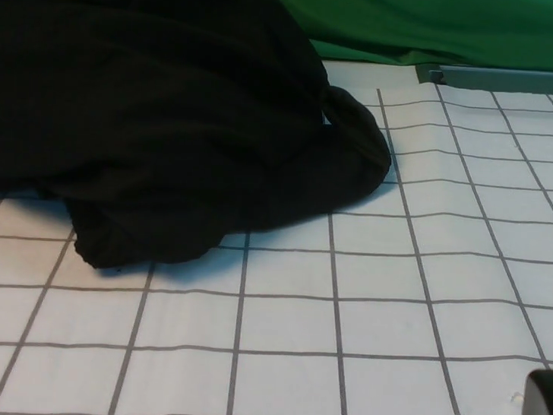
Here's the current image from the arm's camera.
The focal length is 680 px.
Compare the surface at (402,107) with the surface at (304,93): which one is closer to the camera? the surface at (304,93)
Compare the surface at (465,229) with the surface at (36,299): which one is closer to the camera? the surface at (36,299)
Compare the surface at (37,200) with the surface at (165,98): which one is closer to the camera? the surface at (165,98)
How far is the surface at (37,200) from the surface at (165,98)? 12.0 cm
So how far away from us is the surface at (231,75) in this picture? 40.0 cm
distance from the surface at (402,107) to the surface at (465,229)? 17.1 cm
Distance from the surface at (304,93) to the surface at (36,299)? 20.2 cm
